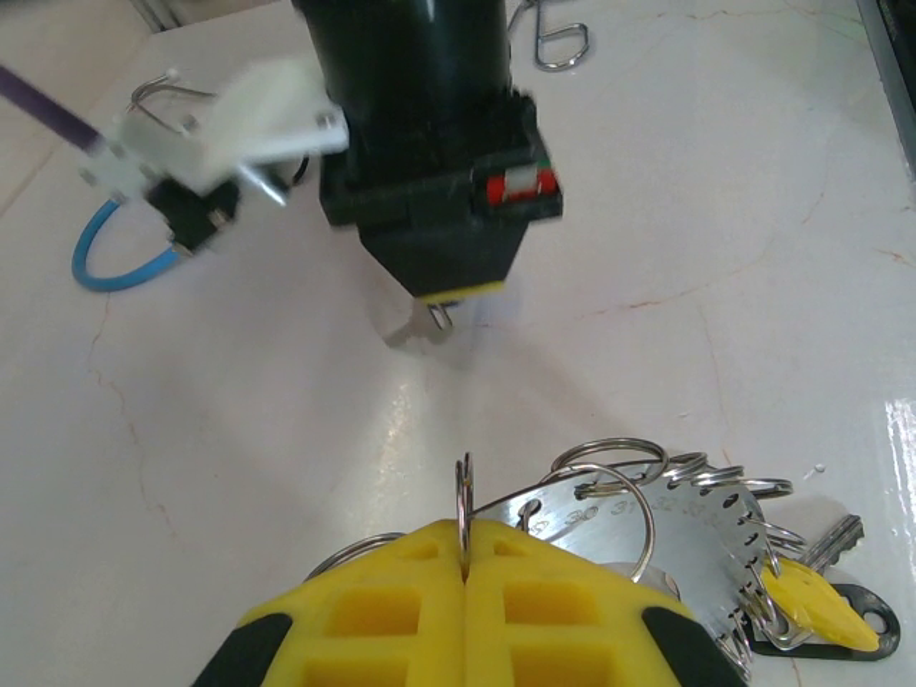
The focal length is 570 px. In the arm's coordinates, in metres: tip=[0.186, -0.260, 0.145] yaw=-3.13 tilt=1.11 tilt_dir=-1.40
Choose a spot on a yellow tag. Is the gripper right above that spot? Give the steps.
Yellow tag: pixel (802, 603)
Going straight down, the gripper lands at: (585, 656)
Offset right in the picture ≈ 0.068 m
Offset up in the picture ≈ 0.007 m
Picture right, in the arm's axes = (cos(yaw), sin(yaw)) = (cos(-3.13), sin(-3.13)) = (-1.000, -0.012)
Picture up, in the arm's axes = (-sin(yaw), cos(yaw)) = (0.012, -1.000)
Move = offset right · picture right + offset up · picture up = 0.068 · (-1.000, -0.012) + 0.007 · (0.012, -1.000) = (-0.068, -0.008) m
Target = tip + move = (0.186, -0.260) + (-0.068, -0.008) = (0.118, -0.268) m
Distance to move = √((-0.068)² + (-0.008)²) = 0.068 m
Lined up (within 0.02 m)? 0.068 ≥ 0.02, so no
